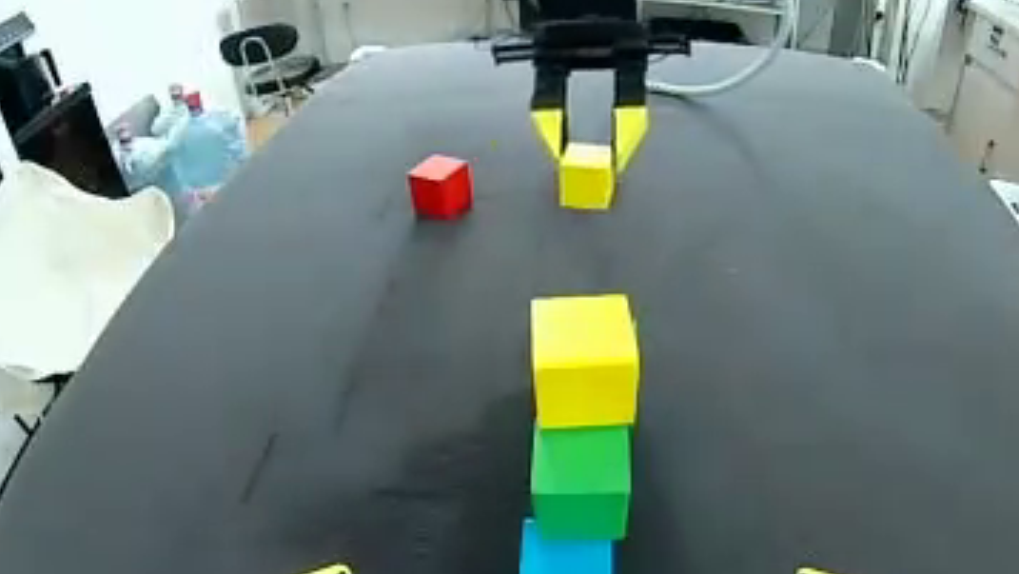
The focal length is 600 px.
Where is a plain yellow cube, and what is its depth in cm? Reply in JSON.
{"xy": [583, 338], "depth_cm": 18.3}
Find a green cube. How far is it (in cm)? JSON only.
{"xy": [578, 466], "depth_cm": 18.6}
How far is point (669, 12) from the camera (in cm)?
249.6
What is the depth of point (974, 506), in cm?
22.6
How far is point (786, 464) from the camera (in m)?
0.251
